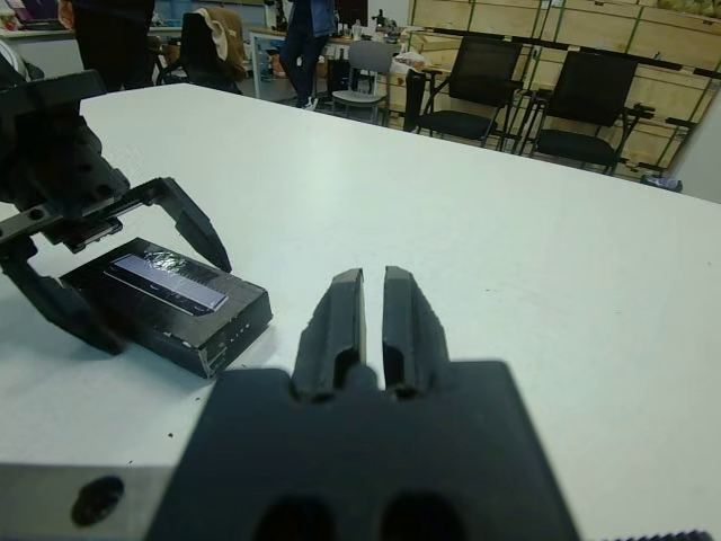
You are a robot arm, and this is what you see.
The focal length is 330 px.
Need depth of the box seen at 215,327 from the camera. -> 7.2 inches
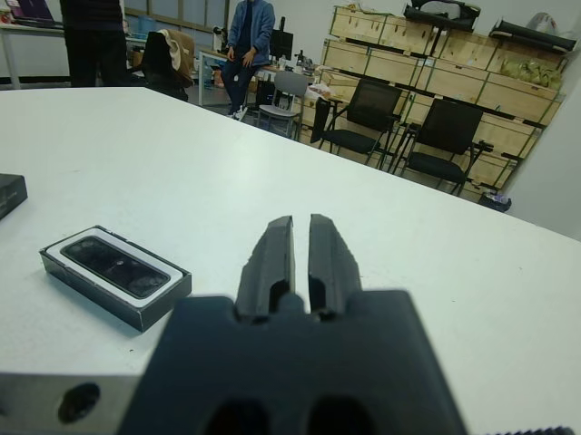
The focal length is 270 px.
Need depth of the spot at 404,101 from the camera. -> 106.0 inches
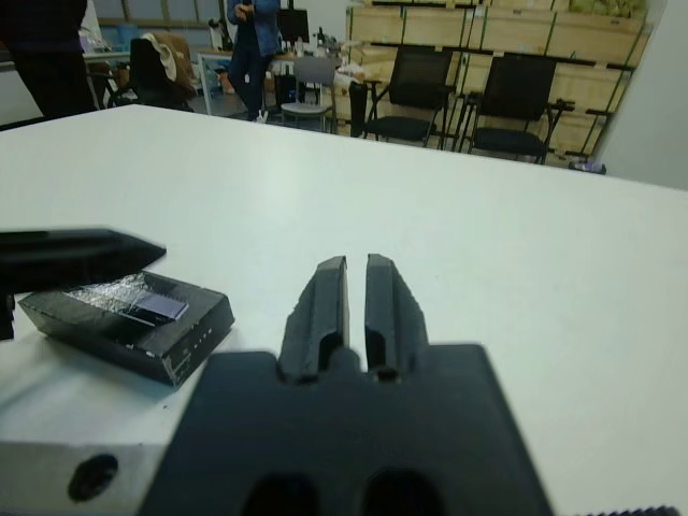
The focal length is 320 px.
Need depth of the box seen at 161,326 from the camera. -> 7.2 inches
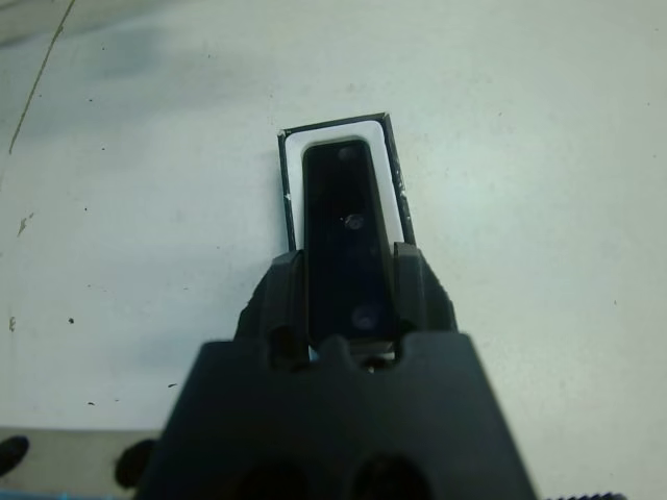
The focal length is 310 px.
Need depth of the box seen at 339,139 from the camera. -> 5.1 inches
